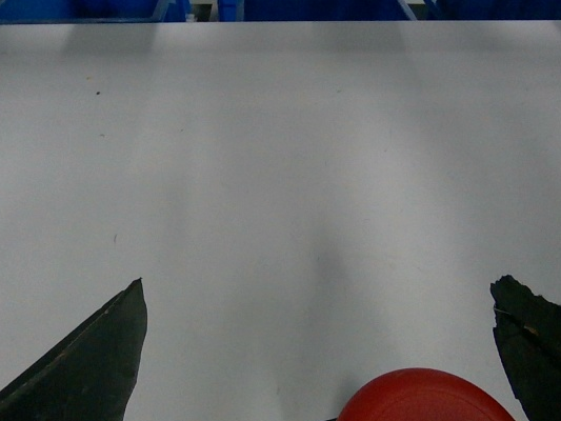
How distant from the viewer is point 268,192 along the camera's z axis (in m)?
0.202

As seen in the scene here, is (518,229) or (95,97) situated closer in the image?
(518,229)

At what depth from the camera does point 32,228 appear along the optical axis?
0.189 meters

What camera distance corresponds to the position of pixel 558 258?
0.606 ft

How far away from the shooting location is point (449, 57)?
10.51 inches

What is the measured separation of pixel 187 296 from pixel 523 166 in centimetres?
17.6

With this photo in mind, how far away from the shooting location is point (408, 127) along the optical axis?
0.752 ft

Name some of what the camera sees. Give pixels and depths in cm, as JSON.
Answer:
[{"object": "red button", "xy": [427, 416], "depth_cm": 9.0}]

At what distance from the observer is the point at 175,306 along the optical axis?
168mm

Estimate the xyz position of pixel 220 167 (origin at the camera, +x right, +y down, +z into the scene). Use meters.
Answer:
(-0.030, -0.021, 0.210)

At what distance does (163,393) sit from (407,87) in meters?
0.205

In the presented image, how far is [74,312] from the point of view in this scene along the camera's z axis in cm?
16.7

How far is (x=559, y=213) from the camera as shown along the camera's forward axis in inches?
7.81

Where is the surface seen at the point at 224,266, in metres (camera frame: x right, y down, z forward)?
(-0.023, 0.024, 0.178)

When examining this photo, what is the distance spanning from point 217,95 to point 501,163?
156mm

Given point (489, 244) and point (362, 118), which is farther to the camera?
point (362, 118)

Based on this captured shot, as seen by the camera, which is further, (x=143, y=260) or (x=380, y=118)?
(x=380, y=118)

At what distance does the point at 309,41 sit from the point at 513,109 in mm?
128
